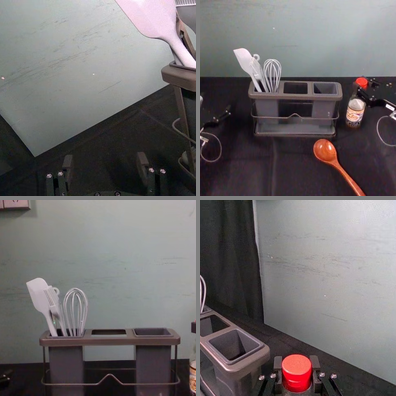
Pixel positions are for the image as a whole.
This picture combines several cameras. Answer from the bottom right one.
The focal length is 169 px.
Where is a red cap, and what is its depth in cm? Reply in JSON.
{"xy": [297, 368], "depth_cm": 12.3}
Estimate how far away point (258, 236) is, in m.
0.898
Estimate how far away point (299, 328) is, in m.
0.903
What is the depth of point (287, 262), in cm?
82.0
